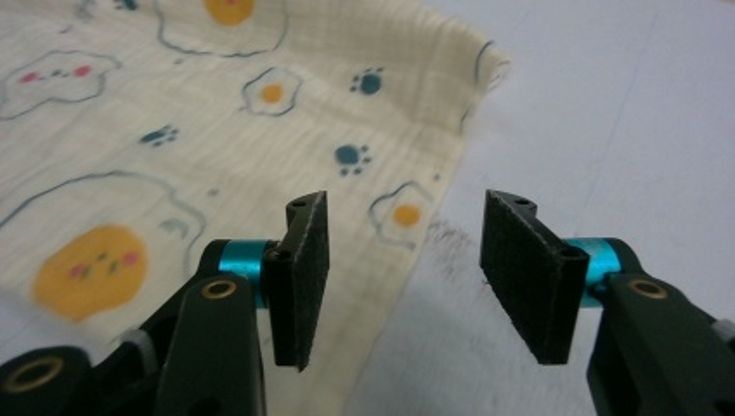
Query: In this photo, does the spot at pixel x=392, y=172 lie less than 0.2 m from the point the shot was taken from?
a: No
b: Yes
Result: b: Yes
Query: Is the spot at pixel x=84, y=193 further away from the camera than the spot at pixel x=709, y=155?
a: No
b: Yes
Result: a: No
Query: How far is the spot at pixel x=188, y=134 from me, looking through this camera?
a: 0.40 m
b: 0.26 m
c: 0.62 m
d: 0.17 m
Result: d: 0.17 m
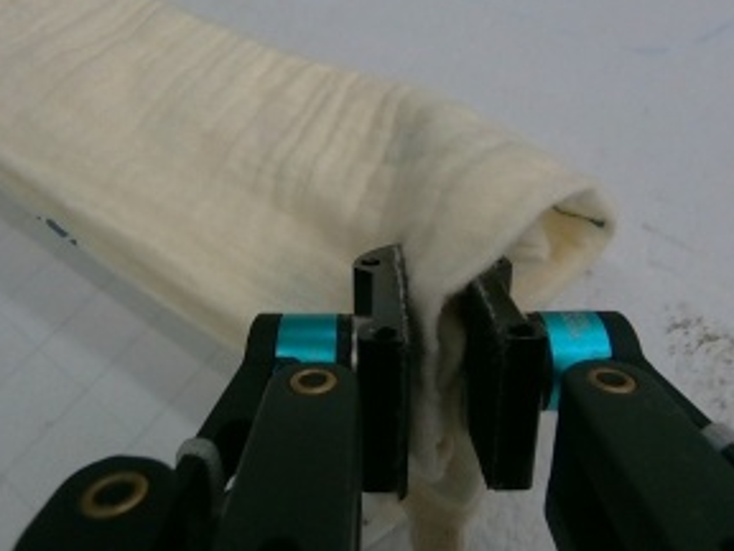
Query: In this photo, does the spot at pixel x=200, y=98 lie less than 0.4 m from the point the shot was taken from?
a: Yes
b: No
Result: a: Yes
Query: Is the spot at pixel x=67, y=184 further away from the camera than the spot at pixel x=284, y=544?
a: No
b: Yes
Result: b: Yes
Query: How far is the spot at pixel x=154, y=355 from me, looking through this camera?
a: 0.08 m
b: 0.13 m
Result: b: 0.13 m
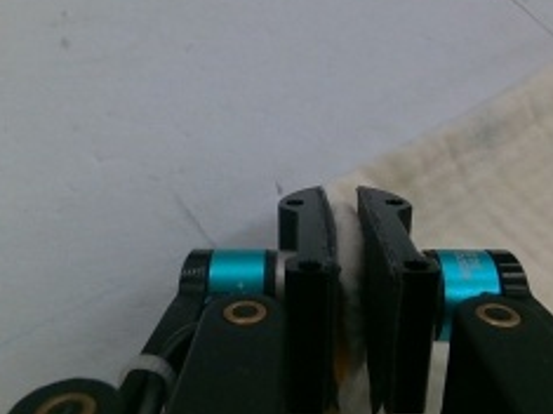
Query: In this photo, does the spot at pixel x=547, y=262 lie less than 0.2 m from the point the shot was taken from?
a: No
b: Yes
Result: b: Yes
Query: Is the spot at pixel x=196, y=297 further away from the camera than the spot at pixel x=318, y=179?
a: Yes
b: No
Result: b: No
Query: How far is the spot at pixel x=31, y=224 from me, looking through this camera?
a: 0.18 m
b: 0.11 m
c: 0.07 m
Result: b: 0.11 m
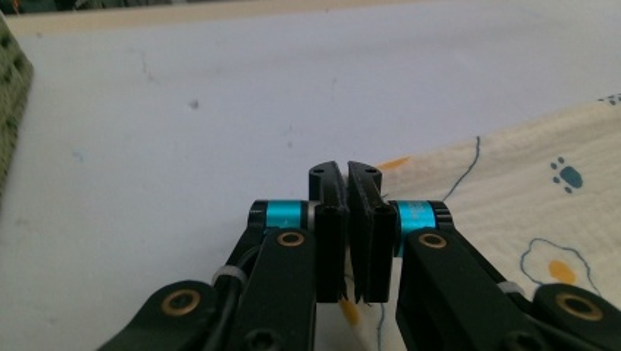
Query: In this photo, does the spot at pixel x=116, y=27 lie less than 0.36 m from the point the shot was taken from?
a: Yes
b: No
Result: a: Yes
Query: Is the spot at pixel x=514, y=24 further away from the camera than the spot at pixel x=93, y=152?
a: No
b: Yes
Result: b: Yes
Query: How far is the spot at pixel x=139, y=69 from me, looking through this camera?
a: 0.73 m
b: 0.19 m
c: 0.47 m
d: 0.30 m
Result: b: 0.19 m
